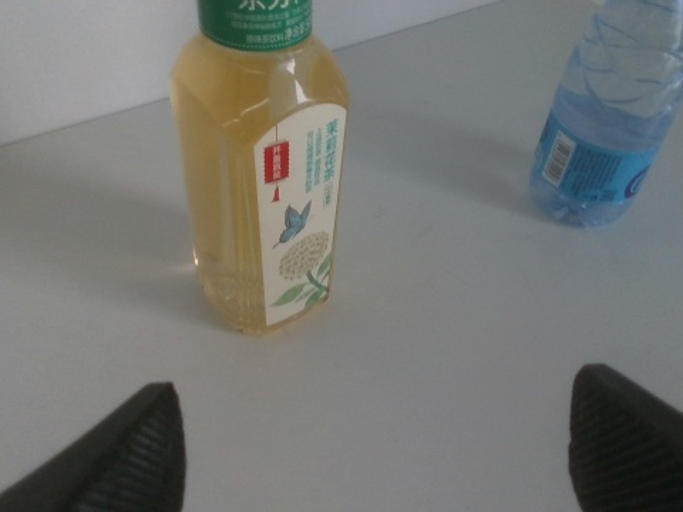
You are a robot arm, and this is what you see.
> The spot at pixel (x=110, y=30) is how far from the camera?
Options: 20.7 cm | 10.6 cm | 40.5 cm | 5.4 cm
40.5 cm
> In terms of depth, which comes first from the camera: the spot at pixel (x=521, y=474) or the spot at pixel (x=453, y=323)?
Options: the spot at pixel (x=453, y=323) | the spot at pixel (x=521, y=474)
the spot at pixel (x=521, y=474)
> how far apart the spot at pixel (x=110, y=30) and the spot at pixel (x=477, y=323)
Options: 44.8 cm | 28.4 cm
28.4 cm
